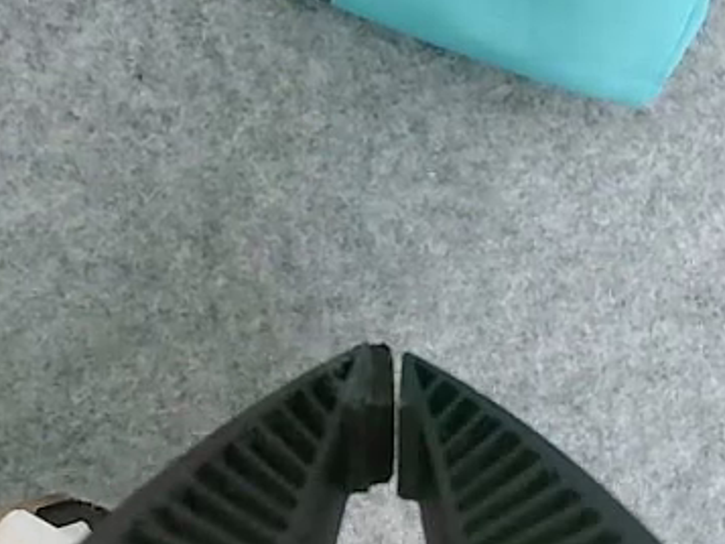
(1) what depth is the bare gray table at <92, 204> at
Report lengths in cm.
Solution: 24.7
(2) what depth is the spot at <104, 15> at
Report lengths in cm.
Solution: 24.2
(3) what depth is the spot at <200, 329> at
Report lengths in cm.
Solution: 25.7
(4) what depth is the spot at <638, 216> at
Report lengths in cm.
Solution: 28.0
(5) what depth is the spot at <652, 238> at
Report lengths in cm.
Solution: 28.2
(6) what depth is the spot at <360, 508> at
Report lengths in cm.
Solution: 27.2
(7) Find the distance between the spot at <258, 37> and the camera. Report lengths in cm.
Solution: 25.0
